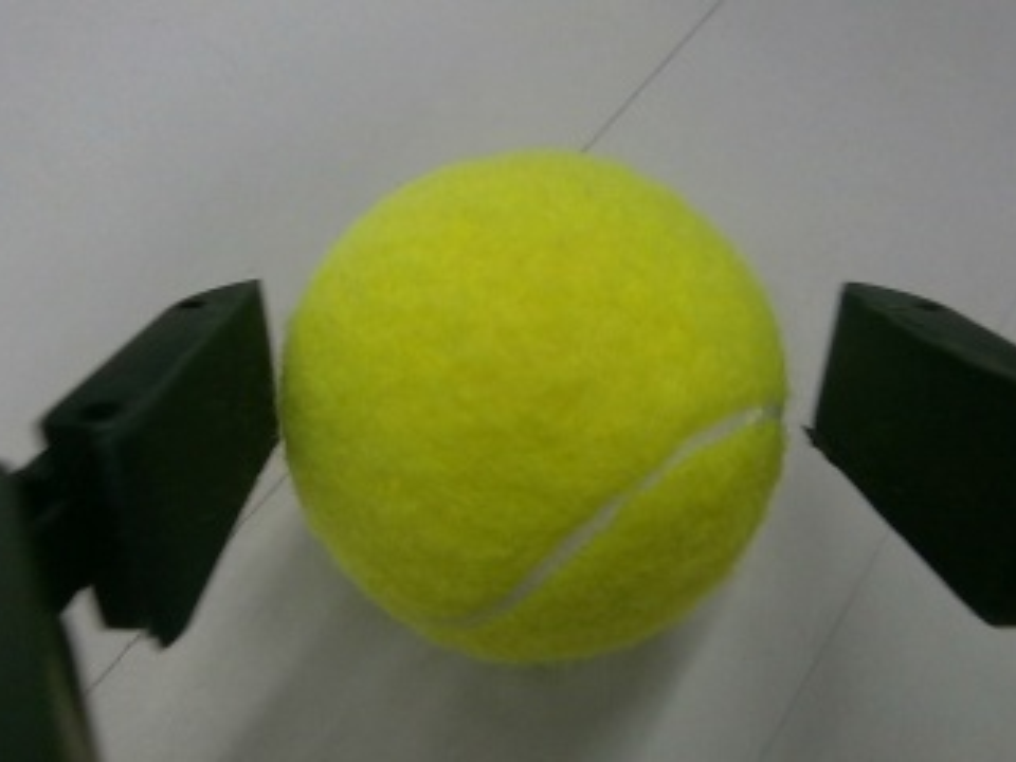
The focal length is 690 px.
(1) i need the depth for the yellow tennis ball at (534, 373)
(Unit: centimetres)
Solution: That's 6 centimetres.
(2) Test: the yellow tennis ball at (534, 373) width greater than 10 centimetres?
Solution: No.
